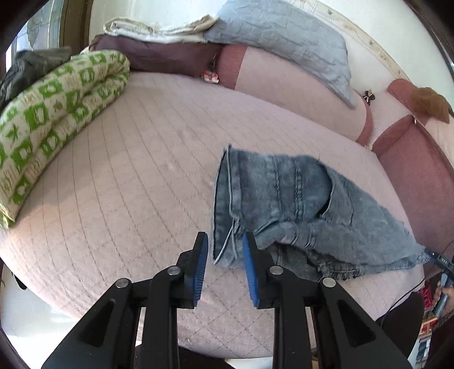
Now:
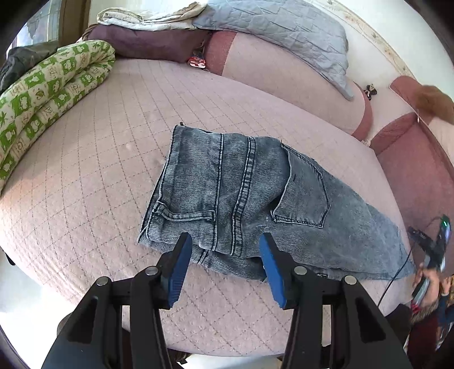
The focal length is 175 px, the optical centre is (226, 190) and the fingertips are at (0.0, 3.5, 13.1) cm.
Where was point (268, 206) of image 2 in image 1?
[318, 214]
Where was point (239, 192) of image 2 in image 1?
[296, 206]
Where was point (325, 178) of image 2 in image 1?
[349, 186]
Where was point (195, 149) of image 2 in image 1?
[255, 173]
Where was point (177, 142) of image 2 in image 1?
[235, 166]
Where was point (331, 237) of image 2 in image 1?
[357, 235]
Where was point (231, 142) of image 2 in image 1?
[281, 163]
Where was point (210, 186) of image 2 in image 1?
[273, 206]
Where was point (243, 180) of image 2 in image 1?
[296, 196]
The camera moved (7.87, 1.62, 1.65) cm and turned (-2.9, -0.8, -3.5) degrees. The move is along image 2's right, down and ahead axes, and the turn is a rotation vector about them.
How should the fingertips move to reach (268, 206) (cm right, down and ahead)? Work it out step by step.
Match in image 1: (318, 214)
Lens distortion: too large to triangulate
Depth ≈ 20.3 cm
Right of the camera = (x − centre x) × depth / focal length = (268 − 226) × 20.3 / 175 = 4.9 cm
Down from the camera = (y − centre y) × depth / focal length = (206 − 190) × 20.3 / 175 = 1.9 cm
From the fingertips = (right, down, depth) − fingertips = (4.9, 1.9, 20.3) − (0.0, 3.5, 13.1) = (4.9, -1.6, 7.2) cm
If I closed now, would that point be between the fingertips? no
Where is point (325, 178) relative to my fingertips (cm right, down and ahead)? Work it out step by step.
Match in image 1: (349, 186)
Lens distortion: too large to triangulate
Depth ≈ 26.6 cm
Right of the camera ≈ 17.2 cm
Down from the camera ≈ -2.0 cm
From the fingertips = (right, down, depth) − fingertips = (17.2, -2.0, 26.6) − (0.0, 3.5, 13.1) = (17.2, -5.5, 13.5) cm
If I closed now, would that point be between the fingertips? no
